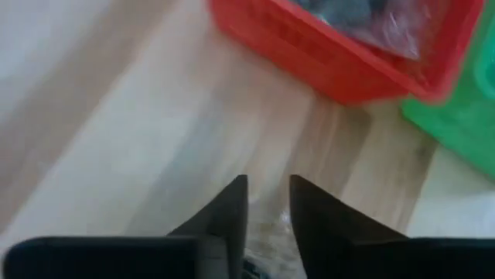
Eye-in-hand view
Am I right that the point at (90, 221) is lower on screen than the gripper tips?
Yes.
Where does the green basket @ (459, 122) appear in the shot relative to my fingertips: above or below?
Above.
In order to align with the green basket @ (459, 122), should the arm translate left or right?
Right.
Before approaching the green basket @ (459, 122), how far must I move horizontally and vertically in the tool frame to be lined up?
98 mm right, 21 mm up.
